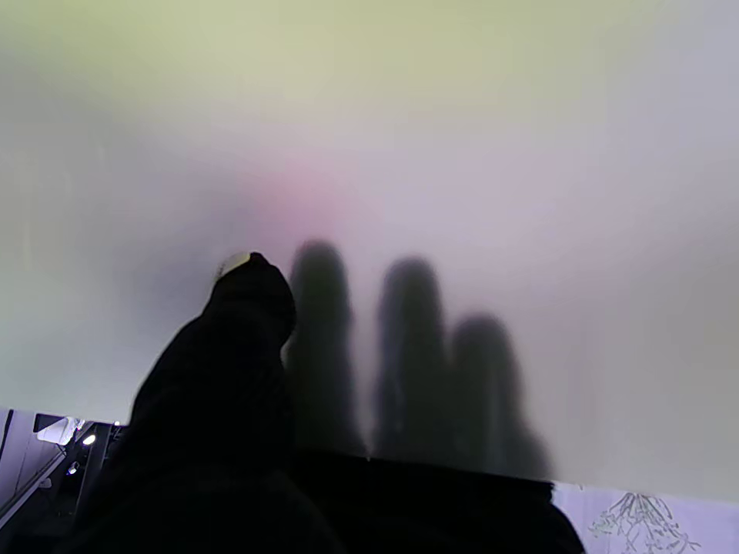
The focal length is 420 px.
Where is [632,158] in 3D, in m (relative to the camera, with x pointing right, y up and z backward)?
(0.071, 0.032, -0.124)

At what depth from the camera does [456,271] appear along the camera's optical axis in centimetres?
12.0

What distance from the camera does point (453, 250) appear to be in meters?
0.120

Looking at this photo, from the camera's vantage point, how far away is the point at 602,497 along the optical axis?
20.13 inches

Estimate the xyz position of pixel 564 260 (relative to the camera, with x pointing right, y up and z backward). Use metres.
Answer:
(0.053, 0.004, -0.121)

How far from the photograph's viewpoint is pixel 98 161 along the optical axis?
0.387 feet

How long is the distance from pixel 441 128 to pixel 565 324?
6.3cm

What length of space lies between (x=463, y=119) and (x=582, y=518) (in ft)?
1.859

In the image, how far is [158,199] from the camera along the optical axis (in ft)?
0.389

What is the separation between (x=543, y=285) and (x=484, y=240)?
0.020 meters

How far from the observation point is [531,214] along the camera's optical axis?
121mm

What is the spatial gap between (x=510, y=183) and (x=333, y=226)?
0.164 feet

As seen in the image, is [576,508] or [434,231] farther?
[576,508]

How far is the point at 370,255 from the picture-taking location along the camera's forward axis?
12.0 centimetres

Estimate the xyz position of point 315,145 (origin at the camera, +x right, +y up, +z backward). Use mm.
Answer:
(-16, 37, -120)

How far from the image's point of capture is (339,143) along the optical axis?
0.121 meters

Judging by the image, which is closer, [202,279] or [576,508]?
[202,279]

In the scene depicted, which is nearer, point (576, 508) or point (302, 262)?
point (302, 262)

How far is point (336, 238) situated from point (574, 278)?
66mm

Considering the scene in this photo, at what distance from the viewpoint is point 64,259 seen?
0.117 m
